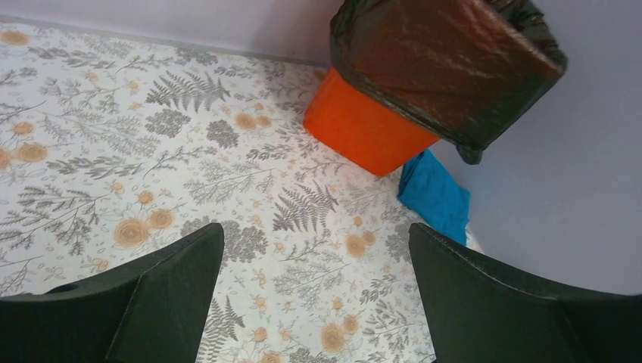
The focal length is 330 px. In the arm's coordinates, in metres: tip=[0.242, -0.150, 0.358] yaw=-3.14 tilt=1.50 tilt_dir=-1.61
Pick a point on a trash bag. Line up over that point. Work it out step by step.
Trash bag: at (456, 60)
Where the gripper would land: (179, 341)
Offset right in the image ≈ 0.246 m
Offset up in the image ≈ 0.356 m
Image right, in the arm's axes = (cos(yaw), sin(yaw)) = (cos(-3.14), sin(-3.14)) = (-1.000, -0.002)
Image up, in the arm's axes = (-sin(yaw), cos(yaw)) = (0.002, -1.000)
Move = offset right · image right + offset up · image up = 0.246 · (-1.000, -0.002) + 0.356 · (0.002, -1.000) = (-0.245, -0.356) m
Goal = tip + move = (0.242, -0.150) + (-0.245, -0.356) = (-0.003, -0.506) m
Length of the move = √((-0.245)² + (-0.356)²) = 0.432 m
Lined up to begin with (within 0.02 m)? 0.432 ≥ 0.02, so no
